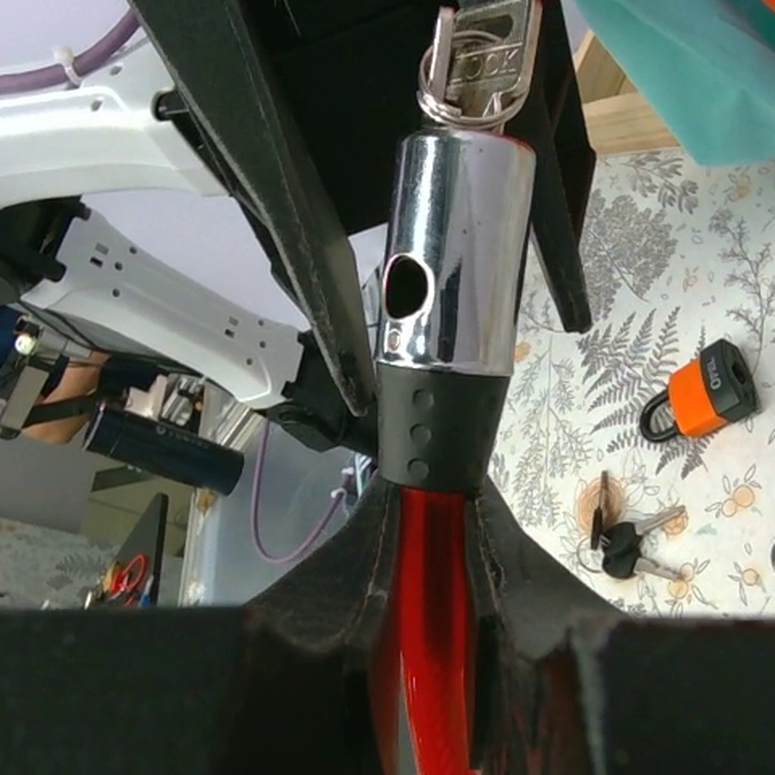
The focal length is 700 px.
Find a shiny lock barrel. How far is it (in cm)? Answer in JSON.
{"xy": [465, 170], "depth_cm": 11.3}
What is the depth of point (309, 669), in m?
0.045
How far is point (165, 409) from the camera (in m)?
1.427
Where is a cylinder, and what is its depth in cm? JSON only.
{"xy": [141, 443], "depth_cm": 94.0}
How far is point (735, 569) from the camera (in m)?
0.358
